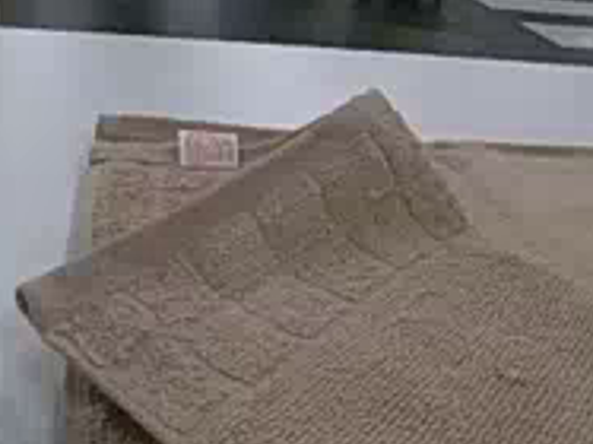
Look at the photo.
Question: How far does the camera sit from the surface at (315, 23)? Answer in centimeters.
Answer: 415.6 cm.

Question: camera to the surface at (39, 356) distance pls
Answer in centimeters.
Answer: Depth: 20.7 cm.

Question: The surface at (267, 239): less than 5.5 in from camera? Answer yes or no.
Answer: no

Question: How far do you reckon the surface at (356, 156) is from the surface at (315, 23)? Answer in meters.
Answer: I'd say 4.051 m.

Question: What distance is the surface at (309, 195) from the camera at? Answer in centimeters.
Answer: 25.7 cm.

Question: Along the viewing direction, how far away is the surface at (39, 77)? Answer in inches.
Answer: It's 16.1 in away.

